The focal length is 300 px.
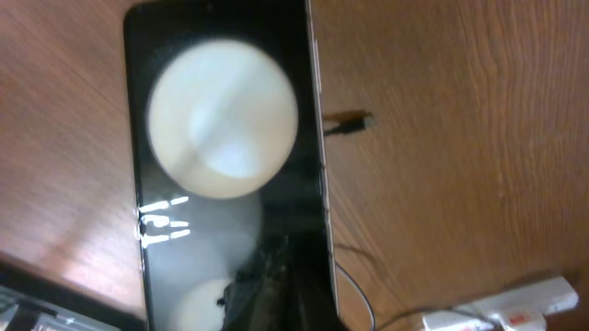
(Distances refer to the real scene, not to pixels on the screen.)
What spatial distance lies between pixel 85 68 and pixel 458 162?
0.993ft

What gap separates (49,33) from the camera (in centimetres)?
18.1

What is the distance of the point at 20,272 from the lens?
13.15 inches

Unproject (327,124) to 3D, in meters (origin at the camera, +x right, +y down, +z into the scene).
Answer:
(0.025, -0.033, 0.235)

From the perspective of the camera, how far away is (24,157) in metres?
0.24

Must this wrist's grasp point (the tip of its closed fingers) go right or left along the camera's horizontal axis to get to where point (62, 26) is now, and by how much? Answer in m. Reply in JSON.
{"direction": "left", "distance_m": 0.140}

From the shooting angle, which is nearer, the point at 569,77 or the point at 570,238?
the point at 569,77

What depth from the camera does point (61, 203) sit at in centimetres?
27.1

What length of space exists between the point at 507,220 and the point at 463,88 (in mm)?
194

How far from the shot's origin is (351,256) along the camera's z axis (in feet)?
1.16

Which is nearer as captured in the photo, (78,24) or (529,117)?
(78,24)

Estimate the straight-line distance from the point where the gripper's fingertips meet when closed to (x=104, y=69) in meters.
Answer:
0.19

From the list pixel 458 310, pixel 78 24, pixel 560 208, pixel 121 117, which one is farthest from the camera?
pixel 458 310

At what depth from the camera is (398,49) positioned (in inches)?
7.90

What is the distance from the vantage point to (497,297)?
44.2cm

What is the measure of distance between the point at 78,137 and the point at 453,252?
1.327 feet

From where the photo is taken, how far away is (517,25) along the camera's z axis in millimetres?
196

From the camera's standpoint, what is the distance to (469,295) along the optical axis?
439mm

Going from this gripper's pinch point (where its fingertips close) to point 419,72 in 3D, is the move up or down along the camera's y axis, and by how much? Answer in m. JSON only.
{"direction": "up", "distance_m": 0.101}

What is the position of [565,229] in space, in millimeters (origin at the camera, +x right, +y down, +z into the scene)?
(319, 75, 348)

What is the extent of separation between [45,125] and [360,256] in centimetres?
32.6

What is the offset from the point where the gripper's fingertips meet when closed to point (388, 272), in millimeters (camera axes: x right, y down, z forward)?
(121, 103, 287)

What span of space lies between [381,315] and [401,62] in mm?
403

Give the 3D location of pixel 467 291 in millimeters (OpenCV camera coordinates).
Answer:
(252, 184, 432)

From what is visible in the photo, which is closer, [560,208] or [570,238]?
[560,208]

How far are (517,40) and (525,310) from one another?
391 mm

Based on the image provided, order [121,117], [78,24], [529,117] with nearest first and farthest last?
[78,24]
[121,117]
[529,117]
